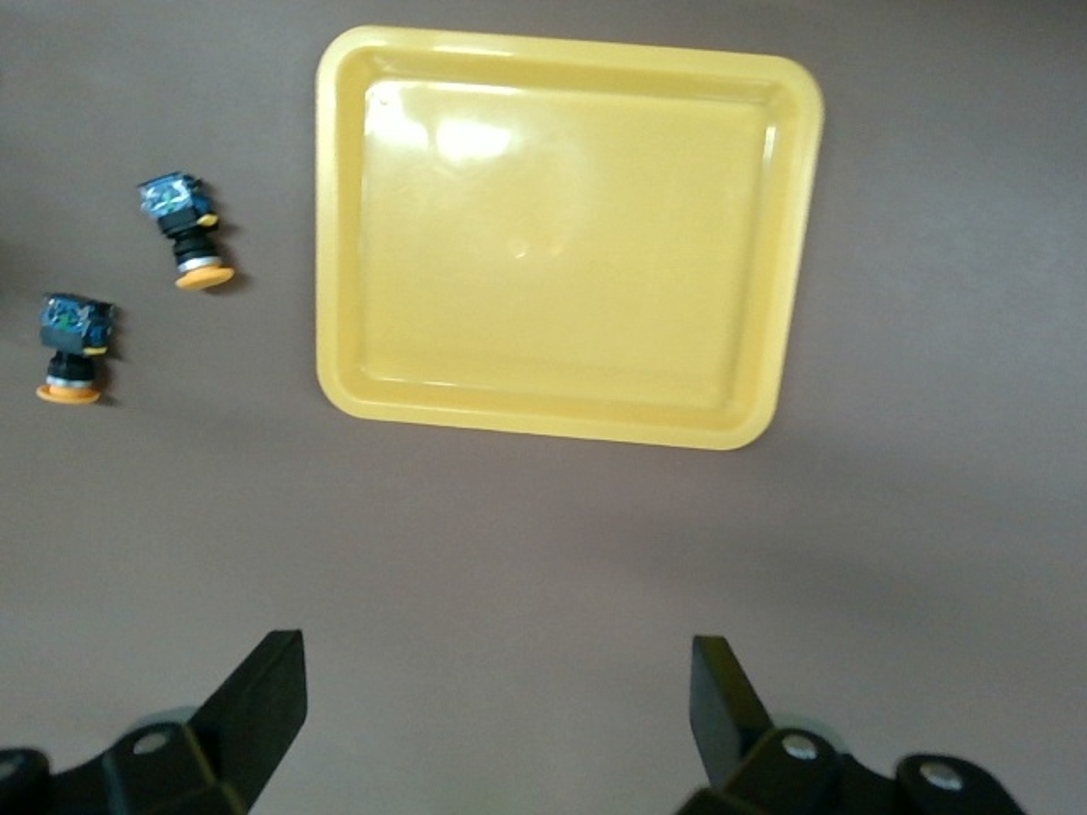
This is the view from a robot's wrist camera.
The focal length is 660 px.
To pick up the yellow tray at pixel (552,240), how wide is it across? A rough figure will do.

338 mm

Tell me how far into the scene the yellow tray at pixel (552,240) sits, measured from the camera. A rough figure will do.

480 mm

